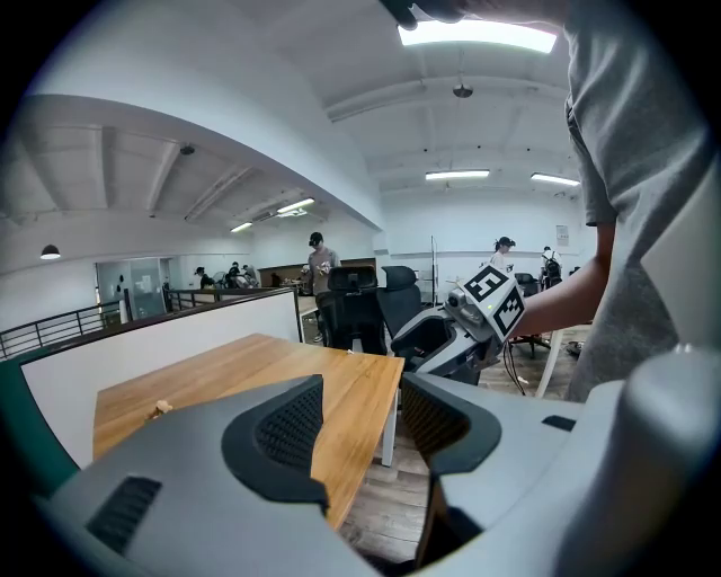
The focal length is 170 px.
the surface at (436, 230) depth (metres): 3.93
the surface at (286, 282) → the surface at (352, 174) length (metres): 3.87
which nearer the surface at (352, 174) or the surface at (365, 220): surface at (352, 174)
the surface at (375, 166) camera depth (metres): 3.21
farther of the surface at (325, 365) and the surface at (489, 205): surface at (489, 205)
viewer distance to the surface at (286, 282) (metres): 5.24
